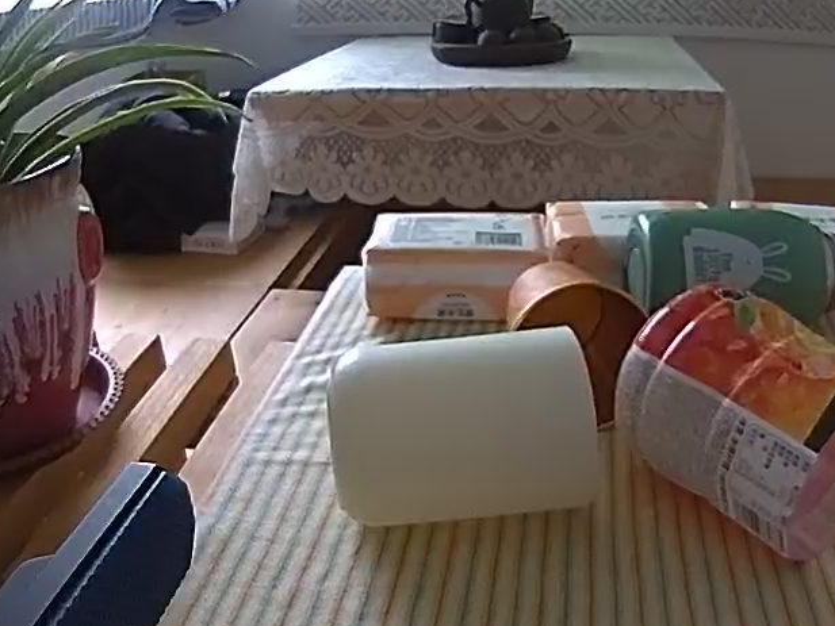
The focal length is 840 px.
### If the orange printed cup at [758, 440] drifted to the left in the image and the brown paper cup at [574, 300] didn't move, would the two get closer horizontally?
yes

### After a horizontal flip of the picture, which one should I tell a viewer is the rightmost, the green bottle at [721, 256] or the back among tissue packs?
the back among tissue packs

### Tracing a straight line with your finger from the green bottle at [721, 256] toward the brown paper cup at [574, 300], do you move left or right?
left

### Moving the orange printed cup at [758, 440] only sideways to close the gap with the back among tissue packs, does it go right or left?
left

